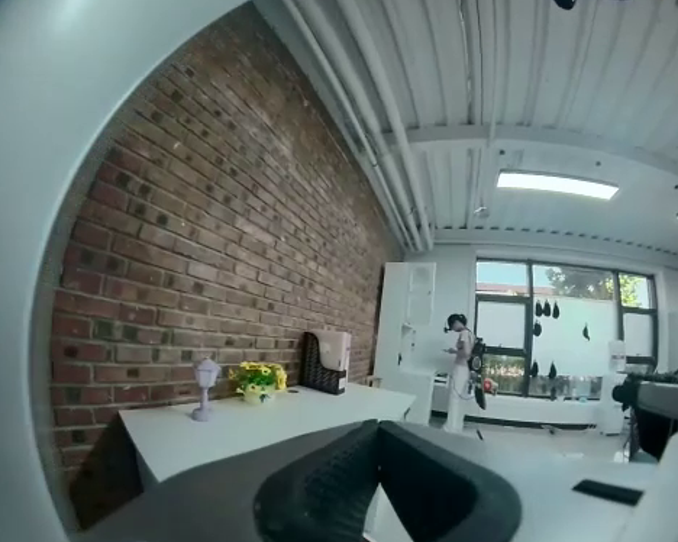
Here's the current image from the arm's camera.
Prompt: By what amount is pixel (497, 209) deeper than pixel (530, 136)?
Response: 1.22 metres

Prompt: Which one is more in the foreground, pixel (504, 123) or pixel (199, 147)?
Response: Pixel (199, 147)

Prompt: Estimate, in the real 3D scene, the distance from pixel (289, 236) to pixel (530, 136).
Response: 2.12 metres

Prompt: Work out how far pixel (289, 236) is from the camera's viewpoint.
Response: 1.19 metres

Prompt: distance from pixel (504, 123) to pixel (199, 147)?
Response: 2.25 metres

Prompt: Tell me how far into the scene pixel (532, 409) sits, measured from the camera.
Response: 1.98 metres

